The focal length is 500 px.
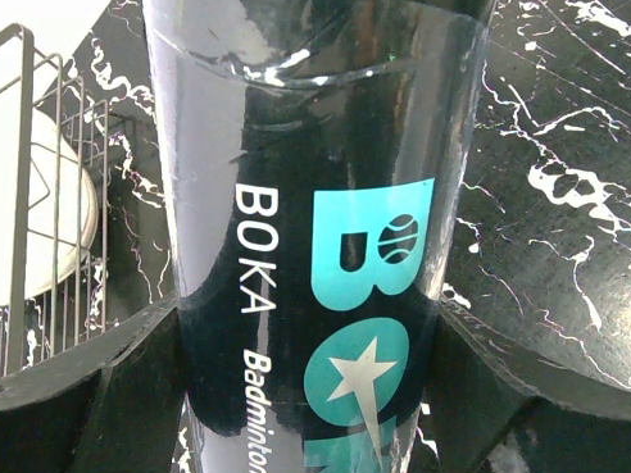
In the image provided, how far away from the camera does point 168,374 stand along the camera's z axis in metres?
0.11

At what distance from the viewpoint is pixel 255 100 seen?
7.6 centimetres

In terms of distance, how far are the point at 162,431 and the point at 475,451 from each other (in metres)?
0.07

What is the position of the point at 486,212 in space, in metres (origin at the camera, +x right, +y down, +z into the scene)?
(0.105, -0.015, 0.306)

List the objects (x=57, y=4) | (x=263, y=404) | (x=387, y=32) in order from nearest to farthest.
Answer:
(x=387, y=32) → (x=263, y=404) → (x=57, y=4)

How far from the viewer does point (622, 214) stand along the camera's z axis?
271 mm

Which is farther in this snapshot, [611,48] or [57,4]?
[57,4]

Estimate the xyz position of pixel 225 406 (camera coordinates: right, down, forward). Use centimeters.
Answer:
(-2.0, 3.8, 11.0)

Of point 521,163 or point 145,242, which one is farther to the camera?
point 145,242

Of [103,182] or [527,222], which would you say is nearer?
[527,222]

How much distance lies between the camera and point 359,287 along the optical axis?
92 mm

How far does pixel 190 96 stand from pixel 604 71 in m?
0.30

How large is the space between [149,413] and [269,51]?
0.07 m

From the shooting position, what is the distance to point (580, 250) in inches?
10.89

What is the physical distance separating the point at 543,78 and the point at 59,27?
20.22 inches

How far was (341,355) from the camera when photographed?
0.323 ft

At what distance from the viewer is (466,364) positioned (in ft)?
0.32

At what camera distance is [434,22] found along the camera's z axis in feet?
0.24

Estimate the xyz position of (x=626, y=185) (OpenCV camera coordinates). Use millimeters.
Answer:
(171, -28, 274)

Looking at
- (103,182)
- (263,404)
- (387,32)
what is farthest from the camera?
(103,182)

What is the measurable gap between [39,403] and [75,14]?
2.005ft

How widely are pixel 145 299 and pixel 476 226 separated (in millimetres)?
276

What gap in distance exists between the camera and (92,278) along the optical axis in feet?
1.50
